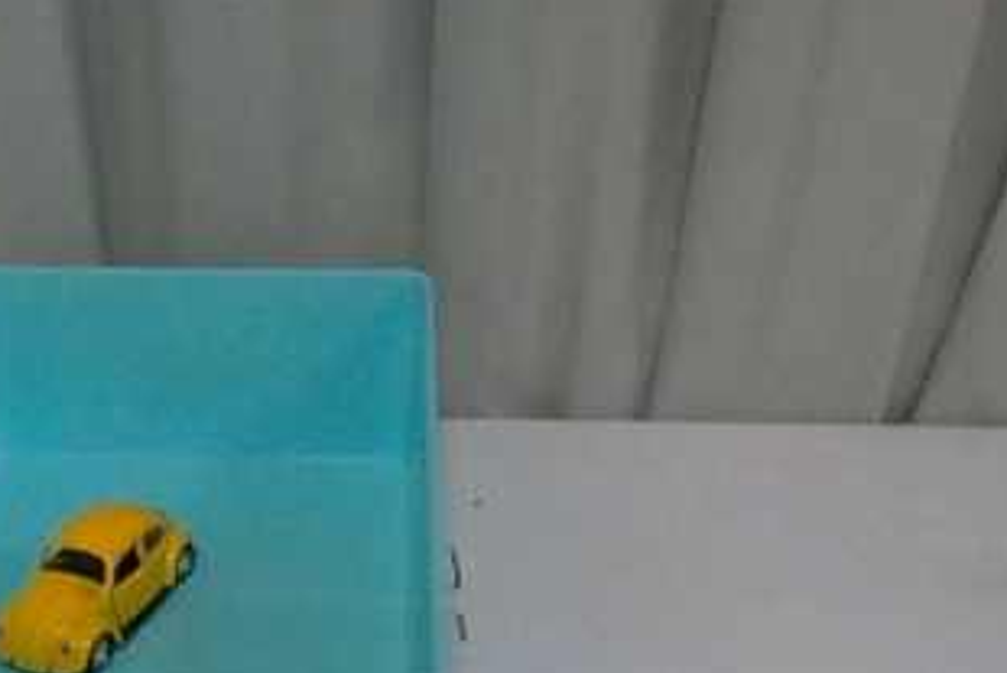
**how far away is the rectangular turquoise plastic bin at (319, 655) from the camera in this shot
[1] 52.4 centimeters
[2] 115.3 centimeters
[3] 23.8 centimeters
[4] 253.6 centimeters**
1

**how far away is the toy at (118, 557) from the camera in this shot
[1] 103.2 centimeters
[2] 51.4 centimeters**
2

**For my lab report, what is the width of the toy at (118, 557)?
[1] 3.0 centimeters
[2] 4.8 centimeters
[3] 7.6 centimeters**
2

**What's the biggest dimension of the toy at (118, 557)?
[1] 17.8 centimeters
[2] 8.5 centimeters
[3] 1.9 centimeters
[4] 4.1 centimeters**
2

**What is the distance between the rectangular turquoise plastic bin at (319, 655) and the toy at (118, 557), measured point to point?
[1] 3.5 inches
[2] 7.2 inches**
1

